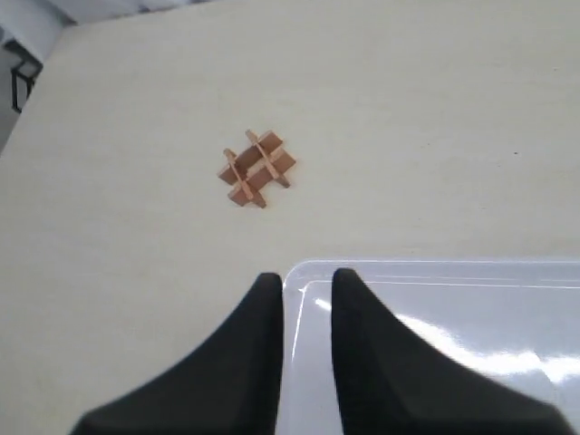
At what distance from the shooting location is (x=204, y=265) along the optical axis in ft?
1.508

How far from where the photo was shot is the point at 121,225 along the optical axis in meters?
0.536

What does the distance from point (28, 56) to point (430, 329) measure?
79.3 cm

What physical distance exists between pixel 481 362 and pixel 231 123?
1.145 feet

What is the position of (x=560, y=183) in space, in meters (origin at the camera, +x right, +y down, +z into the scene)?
(0.203, -0.012, 0.338)

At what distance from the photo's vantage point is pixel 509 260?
0.328 m

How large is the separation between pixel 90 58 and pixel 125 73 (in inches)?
4.11

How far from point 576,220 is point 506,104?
113mm

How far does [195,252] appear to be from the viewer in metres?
0.471

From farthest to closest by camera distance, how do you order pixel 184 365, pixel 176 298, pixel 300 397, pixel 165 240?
pixel 165 240 > pixel 176 298 > pixel 300 397 > pixel 184 365

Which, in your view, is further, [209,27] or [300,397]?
[209,27]

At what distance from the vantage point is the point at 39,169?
659 millimetres

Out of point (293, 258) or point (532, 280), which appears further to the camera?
point (293, 258)

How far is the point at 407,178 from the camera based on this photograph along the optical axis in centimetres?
39.5

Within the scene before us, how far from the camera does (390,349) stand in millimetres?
76

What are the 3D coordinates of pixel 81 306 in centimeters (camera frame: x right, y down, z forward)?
(-23.8, 12.3, 51.6)

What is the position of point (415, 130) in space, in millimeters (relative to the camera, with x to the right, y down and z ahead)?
(115, -62, 409)

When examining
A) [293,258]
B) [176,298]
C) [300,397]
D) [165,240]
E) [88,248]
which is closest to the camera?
[300,397]

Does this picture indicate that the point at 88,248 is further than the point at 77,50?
No

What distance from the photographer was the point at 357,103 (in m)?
0.448

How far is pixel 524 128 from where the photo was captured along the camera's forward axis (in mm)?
365

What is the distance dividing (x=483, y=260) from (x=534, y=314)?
0.049 meters

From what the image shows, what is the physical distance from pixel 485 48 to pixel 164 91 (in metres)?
0.391
